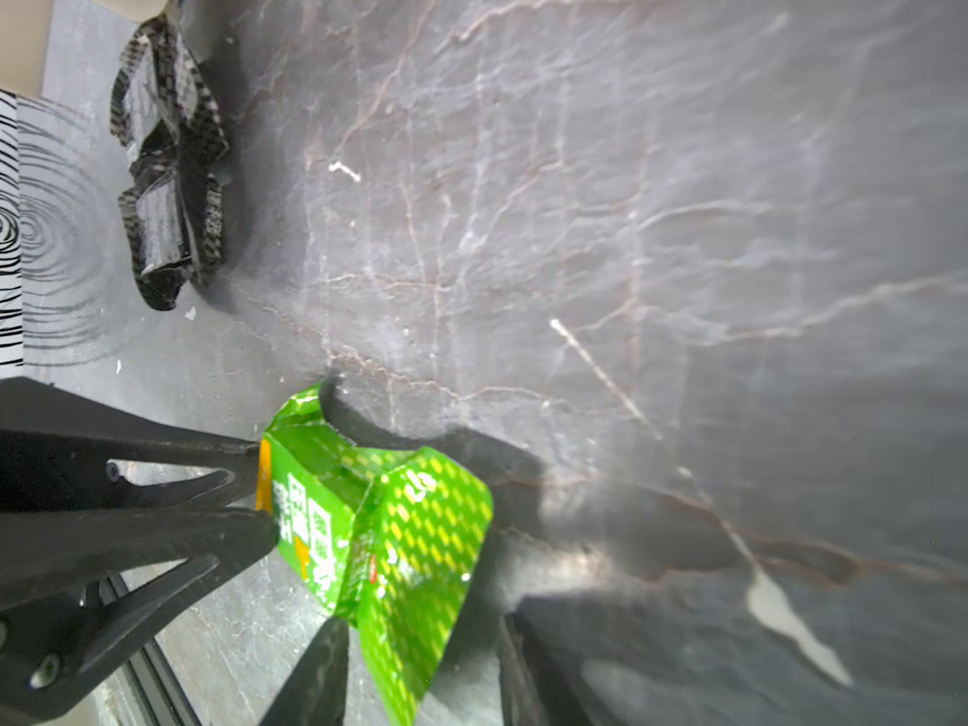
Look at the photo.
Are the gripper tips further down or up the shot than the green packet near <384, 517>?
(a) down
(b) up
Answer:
a
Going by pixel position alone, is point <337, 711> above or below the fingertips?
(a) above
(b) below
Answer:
b
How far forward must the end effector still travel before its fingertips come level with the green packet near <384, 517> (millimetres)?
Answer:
17 millimetres
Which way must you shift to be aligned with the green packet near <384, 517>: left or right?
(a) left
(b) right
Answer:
a
